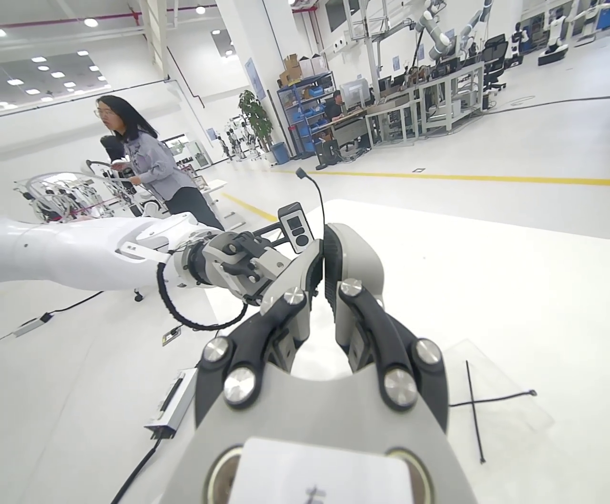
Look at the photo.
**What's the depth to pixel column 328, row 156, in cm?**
About 416.1 centimetres

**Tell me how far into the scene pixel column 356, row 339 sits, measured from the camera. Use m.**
About 0.082 metres

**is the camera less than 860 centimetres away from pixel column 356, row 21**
Yes

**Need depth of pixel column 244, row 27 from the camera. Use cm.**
About 416.6 centimetres

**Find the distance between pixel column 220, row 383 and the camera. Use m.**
About 0.062 metres

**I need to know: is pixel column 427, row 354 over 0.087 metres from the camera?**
No

